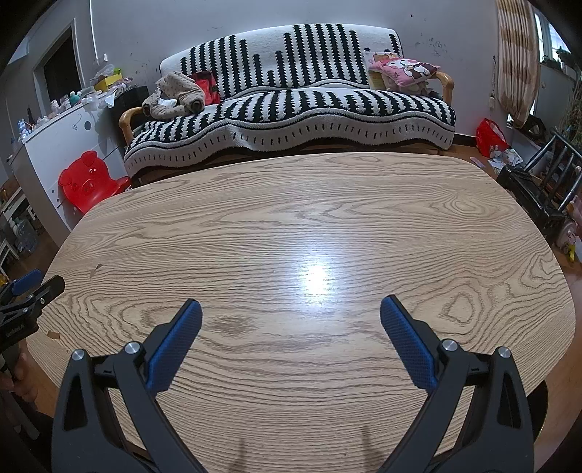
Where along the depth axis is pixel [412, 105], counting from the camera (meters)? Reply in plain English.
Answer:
The z-distance from the camera to pixel [412, 105] is 0.731 m.
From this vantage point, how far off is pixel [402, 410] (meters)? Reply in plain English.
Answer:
The range from the camera to pixel [402, 410] is 0.136 m.
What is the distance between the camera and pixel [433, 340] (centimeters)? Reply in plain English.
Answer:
The range from the camera to pixel [433, 340] is 6.5 cm.
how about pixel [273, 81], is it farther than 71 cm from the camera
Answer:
yes
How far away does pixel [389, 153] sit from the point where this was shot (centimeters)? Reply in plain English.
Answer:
Seen from the camera, pixel [389, 153] lies at a depth of 45.1 cm.
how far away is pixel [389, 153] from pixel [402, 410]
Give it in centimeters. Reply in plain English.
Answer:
A string stretched from pixel [402, 410] to pixel [389, 153] would measure 48.5 cm.
